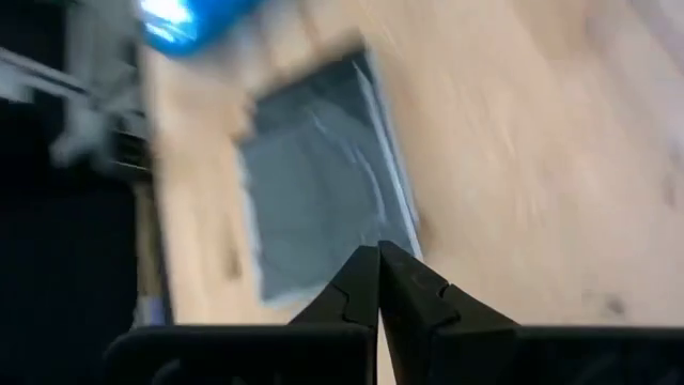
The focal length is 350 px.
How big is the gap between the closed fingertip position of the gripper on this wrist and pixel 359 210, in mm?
147

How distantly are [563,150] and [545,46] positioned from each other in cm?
6.9

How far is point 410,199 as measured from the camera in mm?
243

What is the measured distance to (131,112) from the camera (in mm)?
421

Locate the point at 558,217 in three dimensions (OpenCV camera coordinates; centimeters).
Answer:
(12.4, 1.4, 20.2)

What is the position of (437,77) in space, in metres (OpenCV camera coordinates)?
(0.066, -0.083, 0.249)

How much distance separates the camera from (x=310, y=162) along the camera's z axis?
11.24 inches

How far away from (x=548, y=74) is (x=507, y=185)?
74 millimetres

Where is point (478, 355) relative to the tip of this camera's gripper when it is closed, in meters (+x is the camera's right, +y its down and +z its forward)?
(0.007, 0.002, -0.064)

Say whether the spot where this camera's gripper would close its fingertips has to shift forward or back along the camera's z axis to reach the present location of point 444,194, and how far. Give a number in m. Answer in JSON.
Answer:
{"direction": "forward", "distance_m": 0.125}

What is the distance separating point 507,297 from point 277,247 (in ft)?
0.561

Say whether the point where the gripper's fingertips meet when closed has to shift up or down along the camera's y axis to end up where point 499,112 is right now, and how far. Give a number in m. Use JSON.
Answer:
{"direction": "up", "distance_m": 0.071}

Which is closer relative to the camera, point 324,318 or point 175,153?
point 324,318

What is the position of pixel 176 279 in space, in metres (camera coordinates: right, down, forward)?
(-0.164, 0.083, 0.338)

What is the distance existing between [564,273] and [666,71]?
0.404 feet

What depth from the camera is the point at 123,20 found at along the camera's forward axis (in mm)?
474

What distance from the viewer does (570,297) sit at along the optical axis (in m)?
0.193

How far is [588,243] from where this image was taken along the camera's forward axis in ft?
0.633

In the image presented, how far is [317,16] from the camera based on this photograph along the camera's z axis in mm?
312

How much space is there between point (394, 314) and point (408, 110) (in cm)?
19.6

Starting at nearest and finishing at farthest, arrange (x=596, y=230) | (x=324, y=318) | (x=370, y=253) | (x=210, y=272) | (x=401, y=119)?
1. (x=324, y=318)
2. (x=370, y=253)
3. (x=596, y=230)
4. (x=401, y=119)
5. (x=210, y=272)

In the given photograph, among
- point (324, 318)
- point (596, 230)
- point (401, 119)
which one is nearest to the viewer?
point (324, 318)

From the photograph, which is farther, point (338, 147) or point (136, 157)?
point (136, 157)

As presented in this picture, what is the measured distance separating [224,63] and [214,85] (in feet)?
0.081

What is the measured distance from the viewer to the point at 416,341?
0.069 metres

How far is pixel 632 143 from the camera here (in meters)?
0.191

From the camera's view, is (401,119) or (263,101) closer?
(401,119)
